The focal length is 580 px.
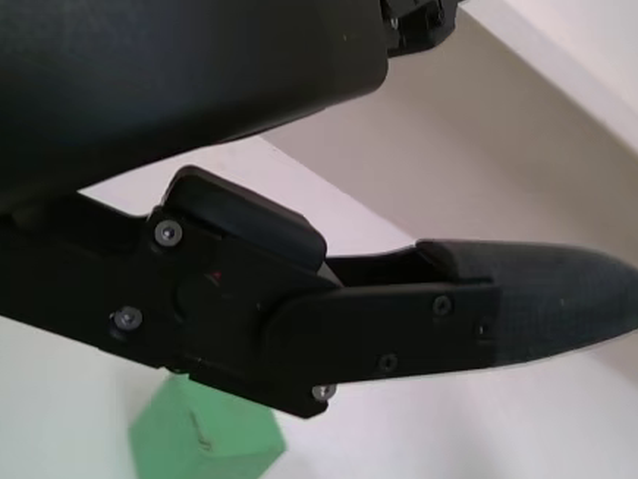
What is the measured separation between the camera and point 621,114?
53.0 cm

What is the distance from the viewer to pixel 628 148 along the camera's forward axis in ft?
1.787

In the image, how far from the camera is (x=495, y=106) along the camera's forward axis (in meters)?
0.515

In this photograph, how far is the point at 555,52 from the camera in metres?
0.495

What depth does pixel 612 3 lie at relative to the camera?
1.605ft

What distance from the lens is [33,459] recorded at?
0.241 meters

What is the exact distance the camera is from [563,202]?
576mm
